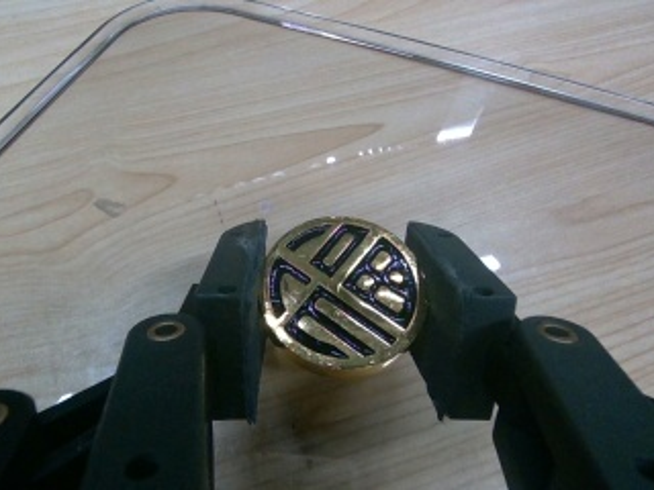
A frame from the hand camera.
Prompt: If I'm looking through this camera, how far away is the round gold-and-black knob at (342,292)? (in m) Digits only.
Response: 0.076

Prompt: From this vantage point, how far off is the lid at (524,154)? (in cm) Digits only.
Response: 15.6

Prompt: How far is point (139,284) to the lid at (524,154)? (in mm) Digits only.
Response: 131

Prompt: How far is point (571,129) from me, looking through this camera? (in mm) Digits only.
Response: 164

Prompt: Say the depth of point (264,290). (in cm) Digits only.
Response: 7.7

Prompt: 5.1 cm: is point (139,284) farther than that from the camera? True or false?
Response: true

